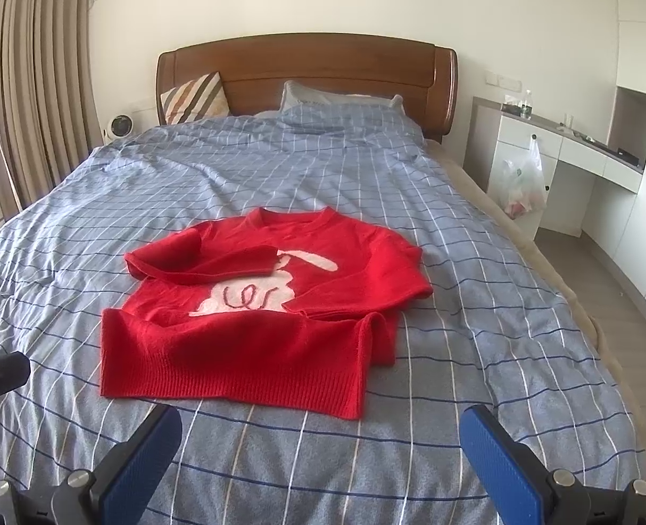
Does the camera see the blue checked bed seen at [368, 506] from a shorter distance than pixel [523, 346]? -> yes
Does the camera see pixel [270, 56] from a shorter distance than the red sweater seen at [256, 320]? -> no
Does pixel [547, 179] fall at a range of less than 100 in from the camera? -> yes
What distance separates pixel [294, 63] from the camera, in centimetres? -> 164.4 cm
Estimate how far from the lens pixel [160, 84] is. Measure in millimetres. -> 1730 mm
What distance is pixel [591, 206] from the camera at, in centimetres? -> 189.3 cm
